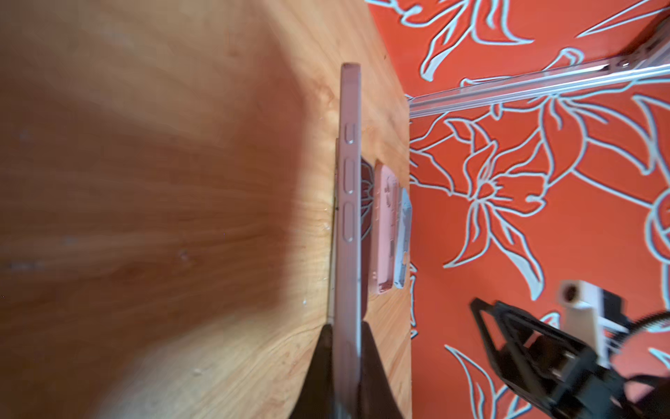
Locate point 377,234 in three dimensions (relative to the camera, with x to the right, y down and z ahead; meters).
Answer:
(0.046, 0.038, 0.287)

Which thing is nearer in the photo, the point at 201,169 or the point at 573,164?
the point at 201,169

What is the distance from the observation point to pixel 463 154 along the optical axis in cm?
54.0

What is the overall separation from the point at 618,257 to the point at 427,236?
12.64 inches

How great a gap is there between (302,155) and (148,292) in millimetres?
105

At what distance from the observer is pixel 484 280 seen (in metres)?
0.503

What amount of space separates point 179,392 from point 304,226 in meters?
0.095

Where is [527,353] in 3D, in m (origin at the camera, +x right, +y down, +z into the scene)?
(0.186, 0.142, 0.233)

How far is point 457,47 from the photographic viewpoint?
0.404 m

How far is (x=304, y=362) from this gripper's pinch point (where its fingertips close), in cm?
8.1

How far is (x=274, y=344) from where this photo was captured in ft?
0.428

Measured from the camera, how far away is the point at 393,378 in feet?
1.160

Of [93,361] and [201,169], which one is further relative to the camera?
[201,169]

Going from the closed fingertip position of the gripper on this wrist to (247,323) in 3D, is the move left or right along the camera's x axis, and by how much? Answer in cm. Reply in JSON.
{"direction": "left", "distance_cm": 4.5}

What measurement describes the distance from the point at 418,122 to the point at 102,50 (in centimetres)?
60.1

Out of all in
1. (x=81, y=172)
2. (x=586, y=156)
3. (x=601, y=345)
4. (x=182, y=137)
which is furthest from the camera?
(x=586, y=156)

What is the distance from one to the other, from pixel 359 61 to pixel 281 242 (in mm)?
210

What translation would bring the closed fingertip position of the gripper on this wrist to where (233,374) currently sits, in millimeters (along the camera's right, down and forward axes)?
(-48, 23, 13)

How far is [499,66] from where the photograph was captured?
451 mm

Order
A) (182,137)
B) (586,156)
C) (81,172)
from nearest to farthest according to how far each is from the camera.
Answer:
(81,172), (182,137), (586,156)

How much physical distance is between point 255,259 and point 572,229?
0.584m

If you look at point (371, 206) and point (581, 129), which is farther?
point (581, 129)

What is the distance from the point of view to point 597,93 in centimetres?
44.6

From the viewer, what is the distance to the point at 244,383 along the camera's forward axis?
11.2 centimetres

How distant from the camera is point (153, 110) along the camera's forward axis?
0.081m

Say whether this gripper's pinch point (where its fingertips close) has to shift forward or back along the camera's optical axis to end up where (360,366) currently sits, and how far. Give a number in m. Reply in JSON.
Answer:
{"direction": "back", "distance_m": 0.023}

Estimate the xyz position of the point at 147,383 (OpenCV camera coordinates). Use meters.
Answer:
(-0.064, 0.056, 0.078)
